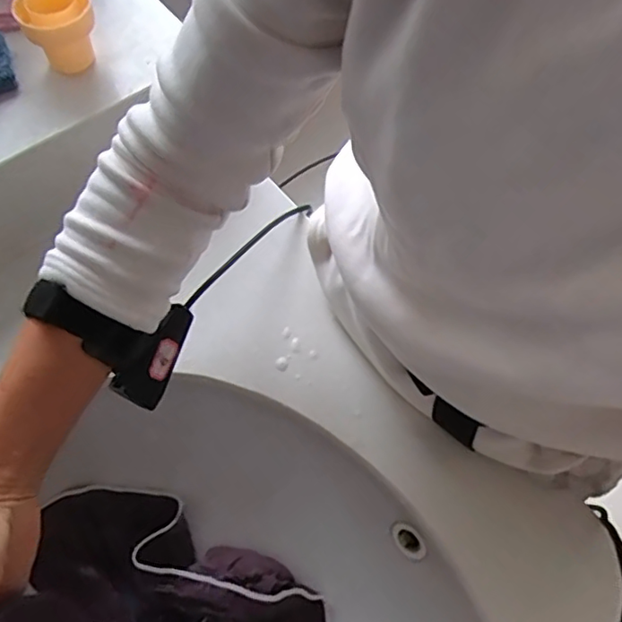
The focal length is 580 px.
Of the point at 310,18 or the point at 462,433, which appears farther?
the point at 462,433

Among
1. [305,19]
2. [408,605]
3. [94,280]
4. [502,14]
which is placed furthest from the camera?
[408,605]

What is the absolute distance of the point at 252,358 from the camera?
0.462 m

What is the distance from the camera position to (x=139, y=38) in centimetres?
47.7

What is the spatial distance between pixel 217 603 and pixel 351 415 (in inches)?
7.47

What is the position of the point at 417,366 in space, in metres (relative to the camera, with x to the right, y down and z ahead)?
(0.063, 0.032, 0.359)

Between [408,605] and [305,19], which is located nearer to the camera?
[305,19]

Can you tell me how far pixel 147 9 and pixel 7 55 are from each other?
0.131 meters

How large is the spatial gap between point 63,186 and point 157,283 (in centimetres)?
19.9

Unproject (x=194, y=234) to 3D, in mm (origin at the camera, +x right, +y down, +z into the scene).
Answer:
(-71, -47, 343)

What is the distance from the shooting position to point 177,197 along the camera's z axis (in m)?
0.328

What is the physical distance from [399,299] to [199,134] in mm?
152

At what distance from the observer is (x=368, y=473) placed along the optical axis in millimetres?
455

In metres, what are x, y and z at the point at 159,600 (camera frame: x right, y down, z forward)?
(-0.124, 0.235, 0.483)

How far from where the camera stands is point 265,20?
0.234 meters

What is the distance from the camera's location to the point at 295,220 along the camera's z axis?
513mm

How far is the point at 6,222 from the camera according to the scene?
456 millimetres

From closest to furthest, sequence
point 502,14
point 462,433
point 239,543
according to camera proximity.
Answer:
1. point 502,14
2. point 462,433
3. point 239,543

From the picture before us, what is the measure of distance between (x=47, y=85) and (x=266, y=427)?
1.101ft

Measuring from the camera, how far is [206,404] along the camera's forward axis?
0.475m

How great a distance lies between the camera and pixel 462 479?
1.451 feet

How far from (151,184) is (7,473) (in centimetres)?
17.8

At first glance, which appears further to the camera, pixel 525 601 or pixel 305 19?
pixel 525 601
